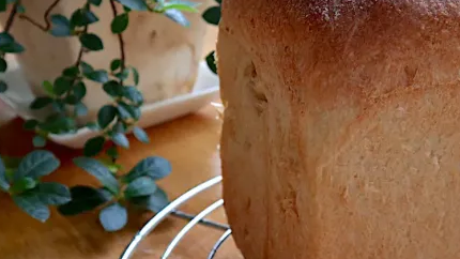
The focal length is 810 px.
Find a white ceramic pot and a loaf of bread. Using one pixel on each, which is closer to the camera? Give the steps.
White ceramic pot: pixel (141, 36), depth ≈ 42.4 cm
Loaf of bread: pixel (394, 130), depth ≈ 26.7 cm
Compare the depths: 26.7 < 42.4
Closer: loaf of bread
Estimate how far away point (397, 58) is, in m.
0.255
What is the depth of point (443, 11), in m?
0.258
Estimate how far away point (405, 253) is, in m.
0.290
